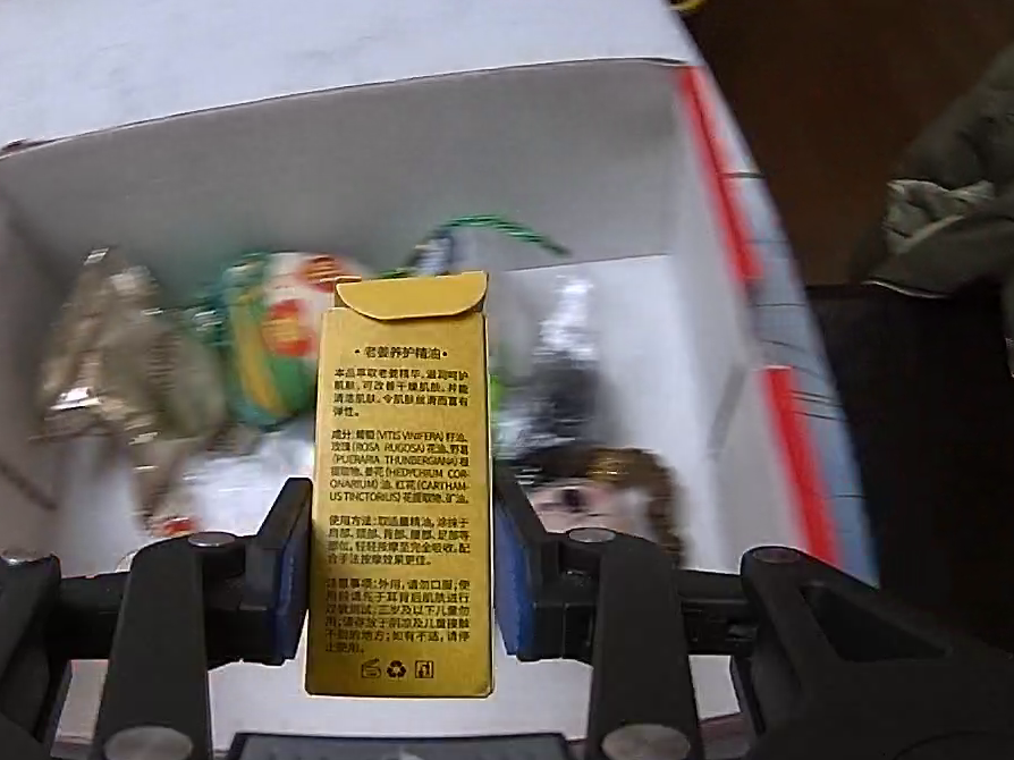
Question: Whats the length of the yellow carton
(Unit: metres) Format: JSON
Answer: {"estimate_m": 0.067}

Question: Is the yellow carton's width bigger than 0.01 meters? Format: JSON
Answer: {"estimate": true}

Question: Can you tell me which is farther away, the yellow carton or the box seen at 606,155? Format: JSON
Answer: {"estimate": "box"}

